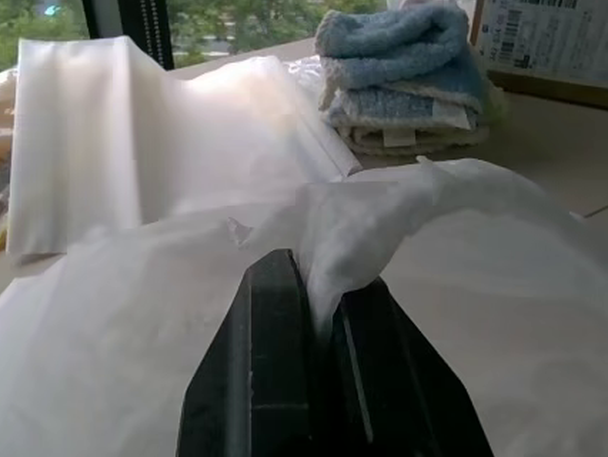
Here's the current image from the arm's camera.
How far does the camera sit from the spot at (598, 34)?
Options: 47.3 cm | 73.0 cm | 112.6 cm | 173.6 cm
47.3 cm
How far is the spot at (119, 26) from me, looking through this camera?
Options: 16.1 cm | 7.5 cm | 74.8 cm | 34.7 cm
74.8 cm
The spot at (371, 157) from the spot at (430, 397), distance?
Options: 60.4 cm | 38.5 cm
38.5 cm
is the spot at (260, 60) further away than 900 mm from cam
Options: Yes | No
No
